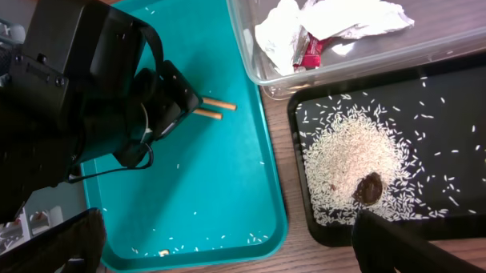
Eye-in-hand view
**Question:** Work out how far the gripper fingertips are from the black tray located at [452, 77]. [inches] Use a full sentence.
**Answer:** Right now, the black tray located at [452, 77] is 13.7 inches from the gripper tips.

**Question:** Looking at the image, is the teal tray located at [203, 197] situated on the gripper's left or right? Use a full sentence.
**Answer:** Measured against the claw, the teal tray located at [203, 197] lies left.

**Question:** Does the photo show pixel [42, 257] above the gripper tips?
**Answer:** No.

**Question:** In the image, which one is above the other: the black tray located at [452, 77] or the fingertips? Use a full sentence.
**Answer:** The black tray located at [452, 77] appears above the fingertips in the image.

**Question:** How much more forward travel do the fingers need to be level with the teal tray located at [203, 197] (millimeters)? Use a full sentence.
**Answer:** Looking down the gripper's axis, the fingertips are behind the teal tray located at [203, 197] by 229 millimeters.

